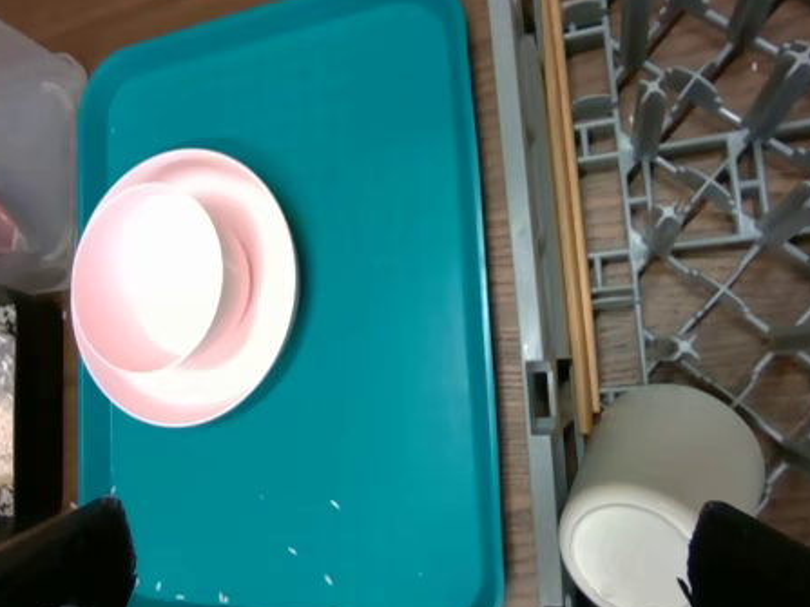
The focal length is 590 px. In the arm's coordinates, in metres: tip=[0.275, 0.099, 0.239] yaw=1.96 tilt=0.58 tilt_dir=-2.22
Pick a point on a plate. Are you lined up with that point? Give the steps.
Plate: at (178, 397)
Spot straight below the gripper: (523, 426)
Gap right in the picture ≈ -0.239 m
Gap up in the picture ≈ -0.003 m
Picture right, in the arm's axes = (cos(yaw), sin(yaw)) = (cos(1.96), sin(1.96)) = (-0.379, 0.925)
Picture up, in the arm's axes = (-sin(yaw), cos(yaw)) = (-0.925, -0.379)
Move = gap right × picture right + gap up × picture up = -0.239 × (-0.379, 0.925) + (-0.003) × (-0.925, -0.379) = (0.093, -0.220) m
New position = tip + move = (0.275, 0.099) + (0.093, -0.220) = (0.368, -0.121) m
Length of the move = √(0.093² + (-0.220)²) = 0.239 m
Lined up (within 0.02 m)? 0.239 ≥ 0.02, so no
